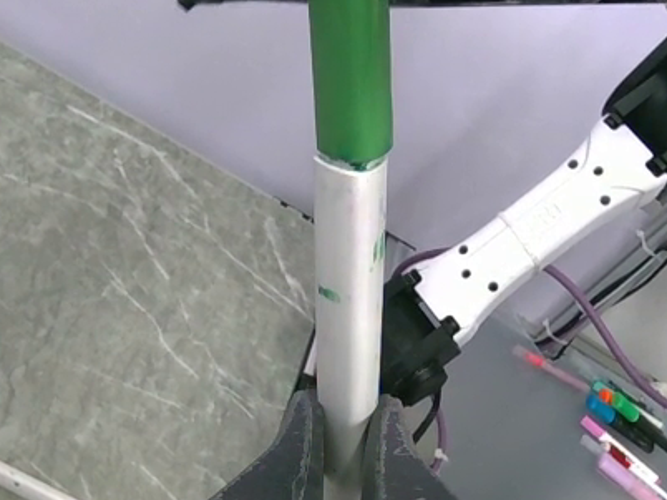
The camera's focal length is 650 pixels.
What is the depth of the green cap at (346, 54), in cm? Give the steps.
Physical size ~ 1.1 cm
Edges: (312, 56), (390, 53)
Size in pixels = sqrt((390 - 312)**2 + (56 - 53)**2) = 78 px
Distance = focal length * physical size / size in pixels = 650 * 1.1 / 78 = 9.2 cm
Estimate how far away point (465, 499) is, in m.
0.599
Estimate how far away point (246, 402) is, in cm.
53.6
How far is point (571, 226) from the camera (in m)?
0.461
